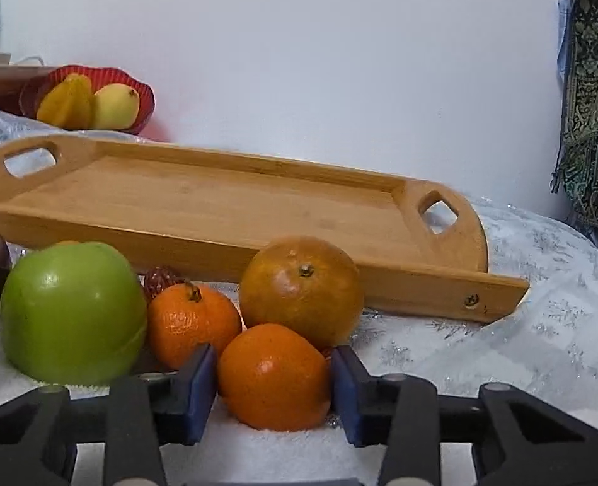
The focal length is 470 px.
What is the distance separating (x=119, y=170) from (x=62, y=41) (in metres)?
0.567

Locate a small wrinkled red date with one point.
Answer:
(161, 280)

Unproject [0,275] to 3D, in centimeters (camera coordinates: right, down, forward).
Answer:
(-13.5, 1.5, 18.3)

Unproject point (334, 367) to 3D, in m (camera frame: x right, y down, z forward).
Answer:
(0.011, 0.037, 0.136)

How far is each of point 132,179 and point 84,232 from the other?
0.563 ft

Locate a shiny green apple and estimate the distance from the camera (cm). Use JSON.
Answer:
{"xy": [72, 314], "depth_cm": 14.1}

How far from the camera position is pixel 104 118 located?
613 mm

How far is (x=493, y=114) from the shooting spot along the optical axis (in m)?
0.757

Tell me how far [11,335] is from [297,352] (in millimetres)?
103

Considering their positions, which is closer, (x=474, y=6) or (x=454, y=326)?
(x=454, y=326)

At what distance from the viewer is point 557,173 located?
0.706 metres

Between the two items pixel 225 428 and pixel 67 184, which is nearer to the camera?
pixel 225 428

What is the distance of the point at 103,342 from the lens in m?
0.146

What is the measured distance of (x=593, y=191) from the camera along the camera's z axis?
605 mm

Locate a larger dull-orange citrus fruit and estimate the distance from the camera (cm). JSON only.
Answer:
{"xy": [302, 285], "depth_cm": 18.2}

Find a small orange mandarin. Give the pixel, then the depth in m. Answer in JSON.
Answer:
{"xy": [274, 377], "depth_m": 0.128}

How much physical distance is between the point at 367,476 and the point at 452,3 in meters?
0.793

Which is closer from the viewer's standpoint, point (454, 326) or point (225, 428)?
point (225, 428)

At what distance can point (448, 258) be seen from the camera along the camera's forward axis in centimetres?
28.1

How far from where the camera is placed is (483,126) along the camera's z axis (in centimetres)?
76.6

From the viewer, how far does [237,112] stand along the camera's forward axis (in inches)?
31.48
